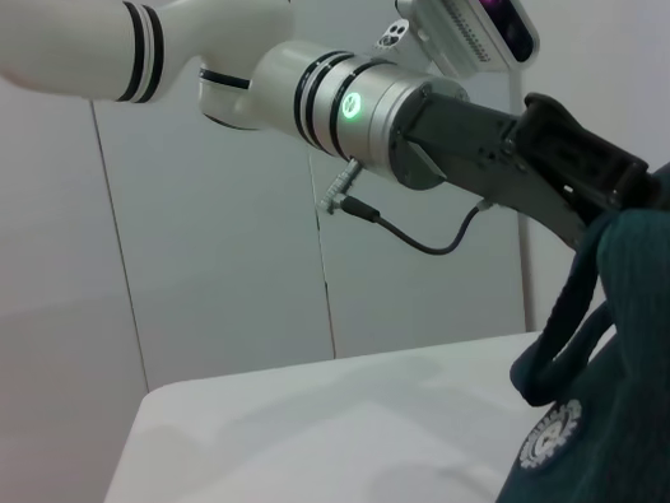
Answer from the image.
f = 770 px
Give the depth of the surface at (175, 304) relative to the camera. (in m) Close to 1.475m.
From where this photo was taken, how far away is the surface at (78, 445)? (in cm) 155.1cm from the camera.
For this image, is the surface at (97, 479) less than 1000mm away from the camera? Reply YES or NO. NO
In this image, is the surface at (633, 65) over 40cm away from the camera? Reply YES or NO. YES
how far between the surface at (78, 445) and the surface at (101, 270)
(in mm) Close to 369mm.
